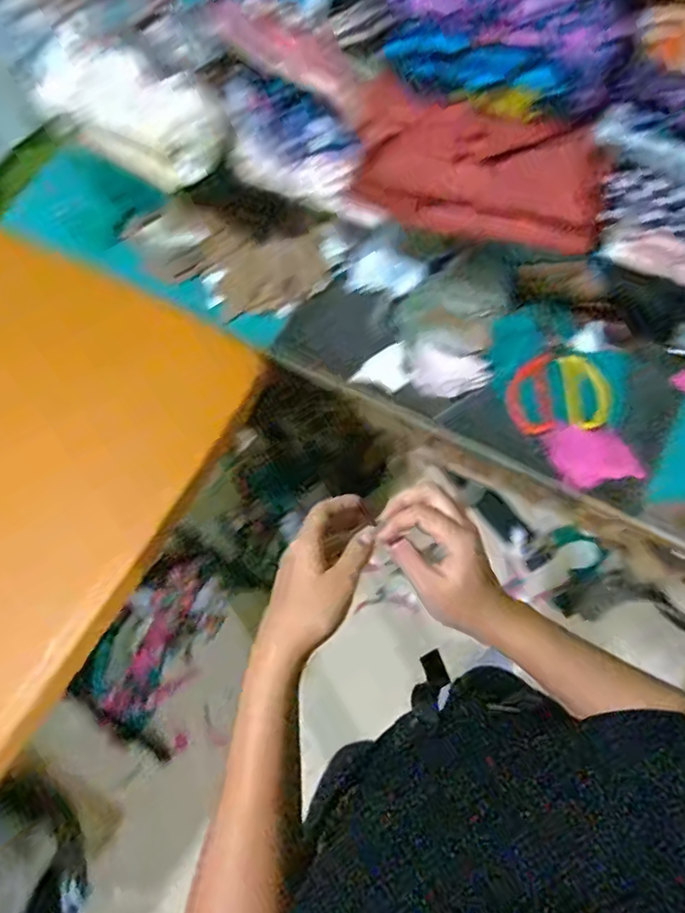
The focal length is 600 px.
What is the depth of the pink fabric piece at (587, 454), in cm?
77.3
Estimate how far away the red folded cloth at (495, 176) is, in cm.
54.9
